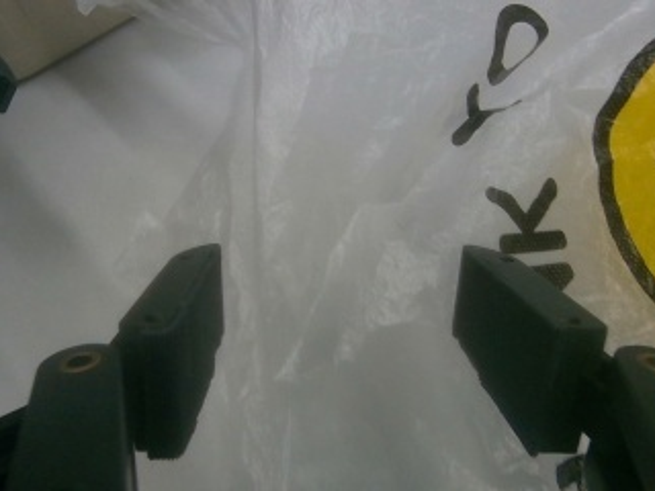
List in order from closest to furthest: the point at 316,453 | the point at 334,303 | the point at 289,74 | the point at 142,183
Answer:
the point at 316,453, the point at 334,303, the point at 142,183, the point at 289,74

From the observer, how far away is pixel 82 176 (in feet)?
0.620

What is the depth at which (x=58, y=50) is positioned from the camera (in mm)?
216

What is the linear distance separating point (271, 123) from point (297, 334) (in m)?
0.099

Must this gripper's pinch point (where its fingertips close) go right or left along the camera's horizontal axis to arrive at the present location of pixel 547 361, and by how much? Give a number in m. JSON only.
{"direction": "right", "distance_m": 0.034}

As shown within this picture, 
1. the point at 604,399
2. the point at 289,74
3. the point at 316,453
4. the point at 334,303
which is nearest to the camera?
the point at 604,399

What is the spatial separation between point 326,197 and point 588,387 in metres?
0.127

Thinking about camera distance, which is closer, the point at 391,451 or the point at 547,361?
the point at 547,361

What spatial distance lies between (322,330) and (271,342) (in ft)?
0.061

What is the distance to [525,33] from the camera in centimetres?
22.2

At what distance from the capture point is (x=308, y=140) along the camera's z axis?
0.650ft

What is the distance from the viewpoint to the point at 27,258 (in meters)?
0.170

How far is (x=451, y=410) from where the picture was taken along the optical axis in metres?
0.147

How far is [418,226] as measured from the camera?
17.7cm

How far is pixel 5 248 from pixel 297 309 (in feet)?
0.401

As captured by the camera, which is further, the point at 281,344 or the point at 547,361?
the point at 281,344

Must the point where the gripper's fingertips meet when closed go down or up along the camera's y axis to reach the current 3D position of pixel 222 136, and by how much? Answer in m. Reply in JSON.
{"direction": "up", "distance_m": 0.056}

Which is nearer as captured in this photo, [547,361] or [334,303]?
[547,361]

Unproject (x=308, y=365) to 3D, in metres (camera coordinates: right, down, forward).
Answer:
(-0.007, 0.041, 0.154)

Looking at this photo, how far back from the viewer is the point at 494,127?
7.68 inches

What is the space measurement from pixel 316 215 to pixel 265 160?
0.036 m

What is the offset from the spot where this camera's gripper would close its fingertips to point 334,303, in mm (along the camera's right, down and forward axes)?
(1, 15, 51)

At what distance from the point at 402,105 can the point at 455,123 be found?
2.6cm

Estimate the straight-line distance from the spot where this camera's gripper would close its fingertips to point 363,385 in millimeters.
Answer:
57

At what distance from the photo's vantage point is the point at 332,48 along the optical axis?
8.93 inches

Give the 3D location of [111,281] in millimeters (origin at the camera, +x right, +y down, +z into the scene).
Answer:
(-84, 14, 167)

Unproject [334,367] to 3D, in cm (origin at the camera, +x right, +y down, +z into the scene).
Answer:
(0.2, 4.2, 15.4)
